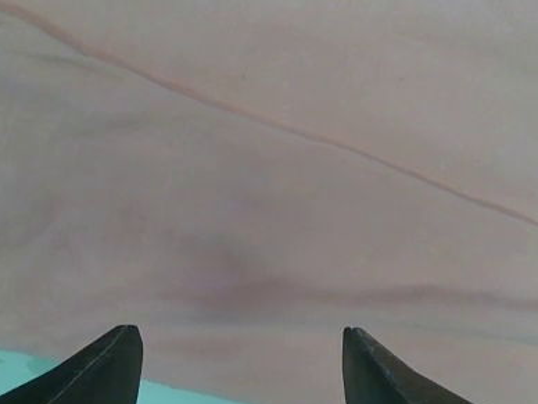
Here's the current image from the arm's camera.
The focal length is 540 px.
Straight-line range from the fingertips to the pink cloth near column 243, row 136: 85 mm.
